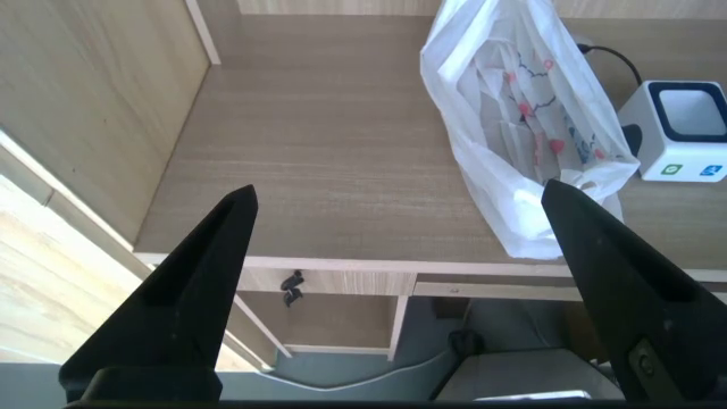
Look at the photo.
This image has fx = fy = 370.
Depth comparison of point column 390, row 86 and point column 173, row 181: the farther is point column 390, row 86.
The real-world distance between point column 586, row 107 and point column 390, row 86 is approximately 251 millimetres.
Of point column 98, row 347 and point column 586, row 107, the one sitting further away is point column 586, row 107.
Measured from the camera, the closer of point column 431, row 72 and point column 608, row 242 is point column 608, row 242.
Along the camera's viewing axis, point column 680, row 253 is 380 millimetres out.
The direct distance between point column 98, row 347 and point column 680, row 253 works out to 495 millimetres.
